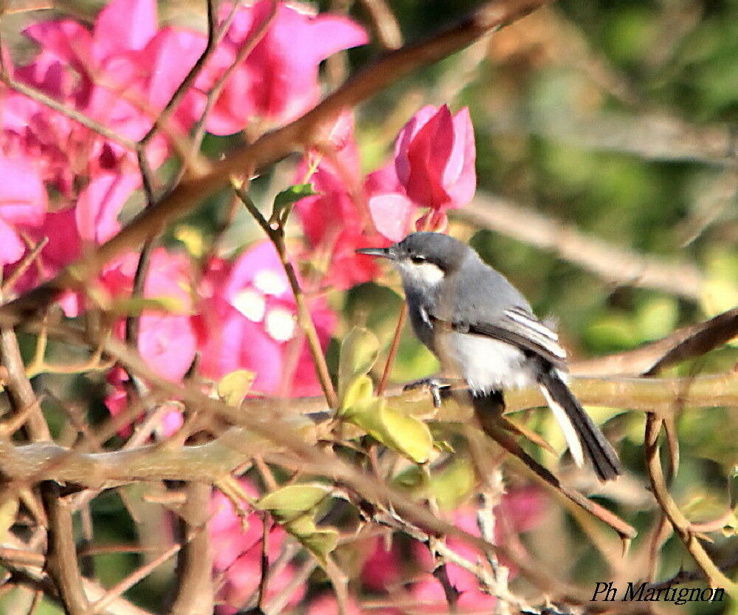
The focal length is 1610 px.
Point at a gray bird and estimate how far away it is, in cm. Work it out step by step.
Pixel: (489, 334)
Endpoints: (401, 241), (620, 472)
Size in the image = sqrt((620 - 401)^2 + (472 - 241)^2) = 318 px
Actual size: about 10.0 cm
Depth = focal length * actual size / size in the image = 1610 * 10.0 / 318 = 50.6 cm
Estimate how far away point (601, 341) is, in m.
0.417
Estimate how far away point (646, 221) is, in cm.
74.1
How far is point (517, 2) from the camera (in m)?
0.247
